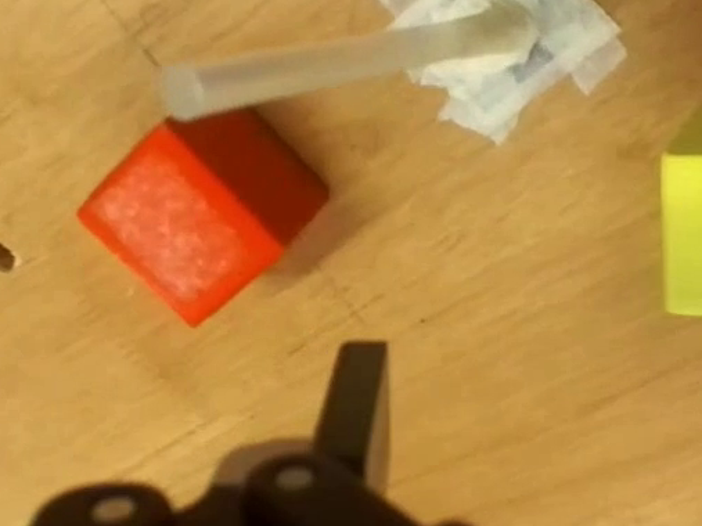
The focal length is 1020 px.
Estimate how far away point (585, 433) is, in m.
0.256
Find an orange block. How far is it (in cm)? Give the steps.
Location: (200, 211)
Opposite edges: (138, 274), (273, 133)
Apparent size = √((273 - 138)² + (274 - 133)²) = 195 px
Actual size ≈ 4.4 cm
Distance = focal length × actual size / apparent size = 1020 × 4.4 / 195 = 23.0 cm
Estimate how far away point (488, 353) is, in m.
0.252
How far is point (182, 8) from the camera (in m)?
0.228
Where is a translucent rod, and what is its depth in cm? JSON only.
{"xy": [267, 76], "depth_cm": 13.8}
